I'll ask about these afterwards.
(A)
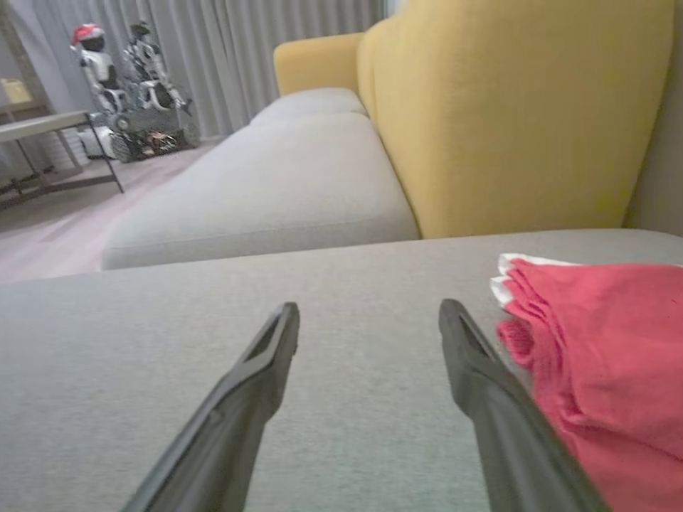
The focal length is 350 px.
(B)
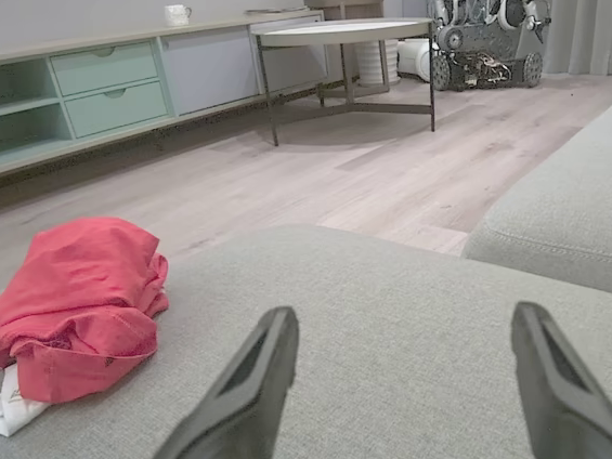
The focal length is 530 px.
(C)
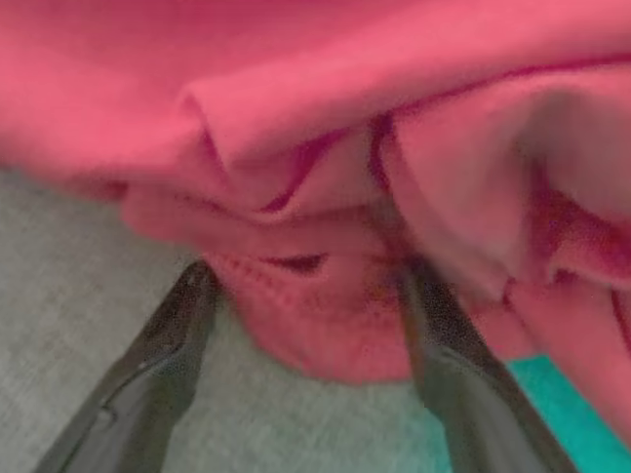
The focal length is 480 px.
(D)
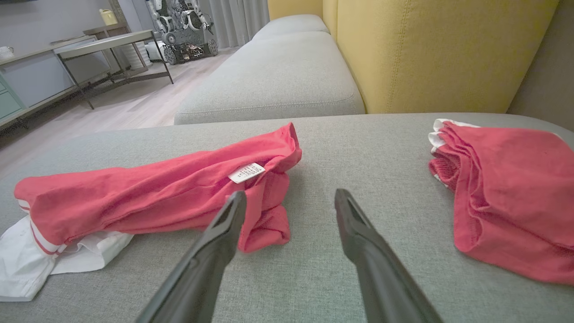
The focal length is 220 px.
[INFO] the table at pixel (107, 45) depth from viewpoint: 65.1 inches
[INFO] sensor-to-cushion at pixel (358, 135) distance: 13.4 inches
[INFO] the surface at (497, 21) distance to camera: 15.0 inches
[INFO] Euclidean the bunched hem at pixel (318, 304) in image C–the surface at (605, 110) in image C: 2.2 inches
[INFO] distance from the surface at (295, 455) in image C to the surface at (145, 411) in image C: 1.2 inches
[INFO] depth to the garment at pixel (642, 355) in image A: 6.0 inches
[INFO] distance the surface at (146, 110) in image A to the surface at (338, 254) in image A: 132.8 inches
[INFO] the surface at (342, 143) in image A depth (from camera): 38.1 inches
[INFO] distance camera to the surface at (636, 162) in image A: 18.8 inches
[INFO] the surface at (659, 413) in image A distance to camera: 5.4 inches
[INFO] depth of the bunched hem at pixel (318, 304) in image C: 3.7 inches
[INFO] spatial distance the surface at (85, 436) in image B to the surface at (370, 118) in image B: 102.0 inches
